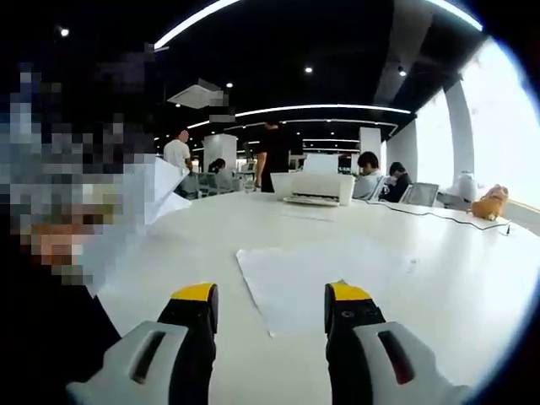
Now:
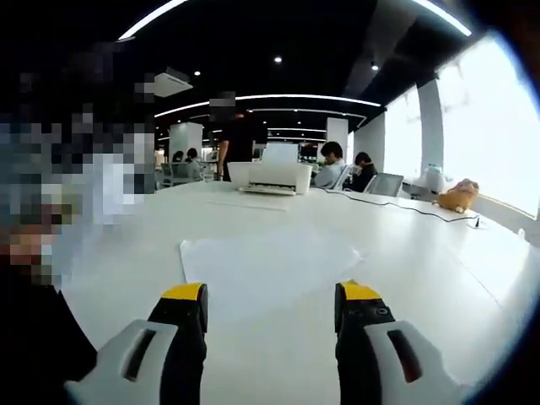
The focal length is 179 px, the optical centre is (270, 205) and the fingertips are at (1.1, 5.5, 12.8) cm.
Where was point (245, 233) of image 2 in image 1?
[299, 242]
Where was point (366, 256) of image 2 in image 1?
[411, 266]
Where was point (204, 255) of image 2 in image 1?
[261, 263]
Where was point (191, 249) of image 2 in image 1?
[247, 257]
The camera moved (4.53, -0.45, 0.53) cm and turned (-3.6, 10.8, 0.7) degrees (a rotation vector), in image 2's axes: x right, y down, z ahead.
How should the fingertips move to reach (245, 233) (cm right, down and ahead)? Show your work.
Same point in image 1: (299, 242)
Lens distortion: too large to triangulate
Estimated depth ≈ 38.3 cm
Right of the camera ≈ -5.5 cm
Down from the camera ≈ 6.0 cm
Offset = (right, down, depth) − fingertips = (-5.5, 6.0, 38.3) − (1.1, 5.5, 12.8) = (-6.6, 0.5, 25.5) cm
Would closing now pinch that exact spot? no
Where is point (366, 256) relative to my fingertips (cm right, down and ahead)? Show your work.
Same point in image 1: (411, 266)
Lens distortion: too large to triangulate
Estimated depth ≈ 28.9 cm
Right of the camera ≈ 18.0 cm
Down from the camera ≈ 9.4 cm
Offset = (right, down, depth) − fingertips = (18.0, 9.4, 28.9) − (1.1, 5.5, 12.8) = (16.9, 3.9, 16.1) cm
Would closing now pinch that exact spot? no
